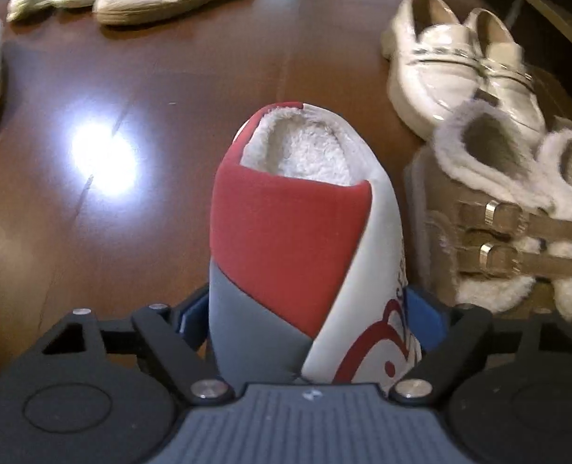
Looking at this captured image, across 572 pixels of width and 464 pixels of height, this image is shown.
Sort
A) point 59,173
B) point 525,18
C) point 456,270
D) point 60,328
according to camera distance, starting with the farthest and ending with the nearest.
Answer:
1. point 525,18
2. point 59,173
3. point 456,270
4. point 60,328

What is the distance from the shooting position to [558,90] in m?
0.43

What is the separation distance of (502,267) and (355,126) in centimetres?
19.0

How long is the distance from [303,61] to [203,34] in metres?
0.13

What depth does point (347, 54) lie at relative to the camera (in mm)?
366

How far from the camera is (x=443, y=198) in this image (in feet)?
0.63

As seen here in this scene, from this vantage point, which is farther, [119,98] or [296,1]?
[296,1]

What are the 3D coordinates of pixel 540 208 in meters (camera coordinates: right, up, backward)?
(0.148, 0.011, -0.164)

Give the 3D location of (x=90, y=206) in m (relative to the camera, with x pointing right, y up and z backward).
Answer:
(-0.147, 0.016, -0.233)

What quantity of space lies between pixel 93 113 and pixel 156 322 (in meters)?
0.28

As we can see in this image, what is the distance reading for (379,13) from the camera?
1.464ft

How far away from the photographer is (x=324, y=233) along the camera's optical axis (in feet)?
0.33

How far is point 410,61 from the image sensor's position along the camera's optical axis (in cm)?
31.5

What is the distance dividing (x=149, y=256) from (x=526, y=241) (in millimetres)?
232

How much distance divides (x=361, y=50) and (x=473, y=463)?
428 millimetres

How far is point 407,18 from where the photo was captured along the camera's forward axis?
1.085 ft

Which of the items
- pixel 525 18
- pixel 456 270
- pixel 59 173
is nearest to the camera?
pixel 456 270

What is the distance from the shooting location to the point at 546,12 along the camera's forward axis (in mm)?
324

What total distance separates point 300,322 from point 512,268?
137 mm

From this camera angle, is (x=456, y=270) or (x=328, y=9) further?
(x=328, y=9)

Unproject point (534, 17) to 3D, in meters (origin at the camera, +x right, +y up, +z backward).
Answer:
(0.413, 0.354, -0.389)

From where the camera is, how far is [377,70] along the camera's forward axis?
35.7 centimetres

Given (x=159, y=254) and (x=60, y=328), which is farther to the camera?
(x=159, y=254)
